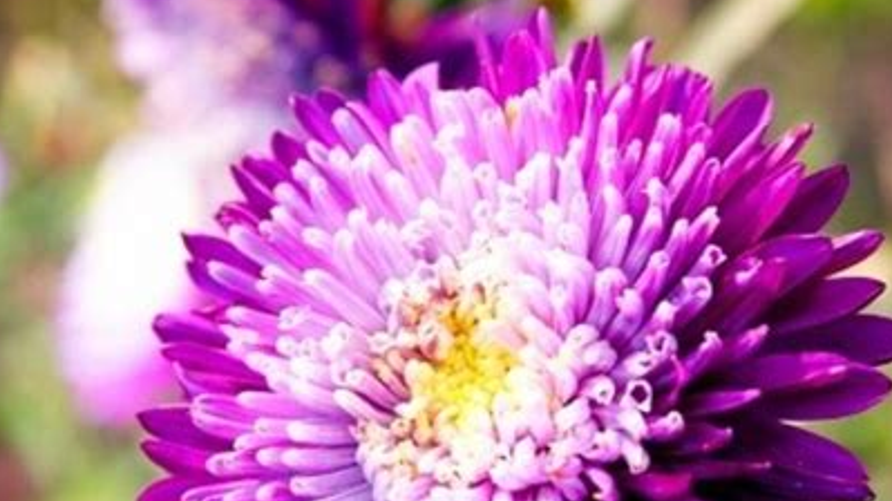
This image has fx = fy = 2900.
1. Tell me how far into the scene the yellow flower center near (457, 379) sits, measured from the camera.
Looks like 27.7 centimetres.
